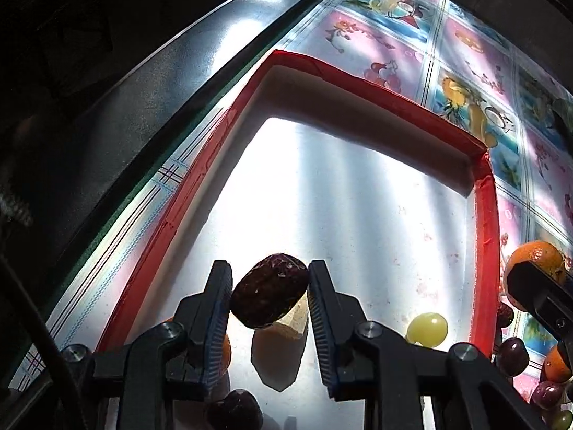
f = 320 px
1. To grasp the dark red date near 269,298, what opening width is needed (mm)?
21 millimetres
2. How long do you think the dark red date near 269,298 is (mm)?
32 millimetres
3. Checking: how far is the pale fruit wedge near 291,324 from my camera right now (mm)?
141 millimetres
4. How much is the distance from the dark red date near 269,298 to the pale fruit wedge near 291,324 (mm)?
41 millimetres
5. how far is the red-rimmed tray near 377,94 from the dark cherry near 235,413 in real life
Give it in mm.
232 millimetres
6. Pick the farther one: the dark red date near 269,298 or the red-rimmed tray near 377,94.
The red-rimmed tray
